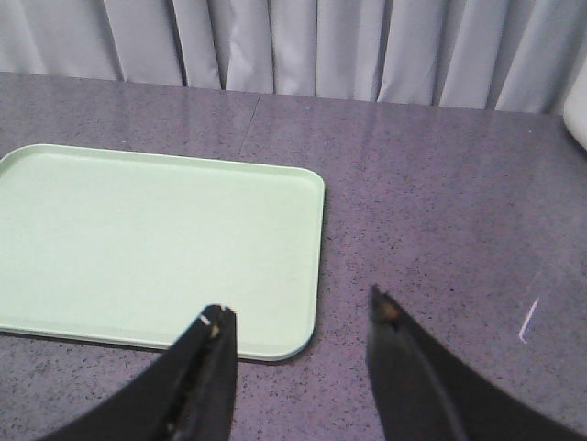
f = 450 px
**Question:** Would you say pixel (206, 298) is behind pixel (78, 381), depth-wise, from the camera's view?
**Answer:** Yes

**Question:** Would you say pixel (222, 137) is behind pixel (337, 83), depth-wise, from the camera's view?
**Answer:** No

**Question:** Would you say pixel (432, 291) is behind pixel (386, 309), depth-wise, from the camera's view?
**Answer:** Yes

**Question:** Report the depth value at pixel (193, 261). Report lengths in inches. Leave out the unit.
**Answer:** 16.6

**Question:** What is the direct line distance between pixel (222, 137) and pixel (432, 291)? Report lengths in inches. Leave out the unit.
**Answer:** 13.8

